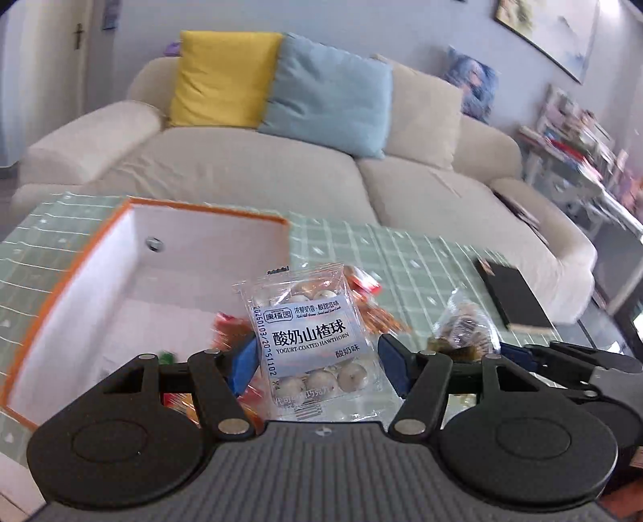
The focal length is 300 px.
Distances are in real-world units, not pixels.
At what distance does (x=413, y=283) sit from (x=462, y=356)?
34.3cm

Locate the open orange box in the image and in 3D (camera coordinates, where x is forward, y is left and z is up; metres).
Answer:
(119, 281), at (0.323, 0.261, -0.016)

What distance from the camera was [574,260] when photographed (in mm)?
854

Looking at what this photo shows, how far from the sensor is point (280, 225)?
355mm

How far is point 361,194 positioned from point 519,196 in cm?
87.7

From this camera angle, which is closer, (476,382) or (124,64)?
(476,382)

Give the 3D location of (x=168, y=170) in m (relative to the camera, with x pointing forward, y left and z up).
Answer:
(0.621, 0.368, 0.234)

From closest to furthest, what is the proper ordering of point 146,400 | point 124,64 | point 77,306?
point 146,400, point 77,306, point 124,64

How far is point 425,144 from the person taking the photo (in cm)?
105.8

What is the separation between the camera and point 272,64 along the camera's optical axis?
2.861 ft

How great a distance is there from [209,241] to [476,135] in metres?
1.348

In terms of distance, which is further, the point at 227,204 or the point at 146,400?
the point at 227,204

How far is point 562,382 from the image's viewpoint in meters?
0.146

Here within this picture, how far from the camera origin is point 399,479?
4.4cm

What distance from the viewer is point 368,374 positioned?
0.445 ft

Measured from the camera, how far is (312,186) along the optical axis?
704 millimetres

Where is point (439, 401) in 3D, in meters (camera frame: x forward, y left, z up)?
(0.069, -0.031, -0.035)

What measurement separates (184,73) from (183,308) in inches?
38.27
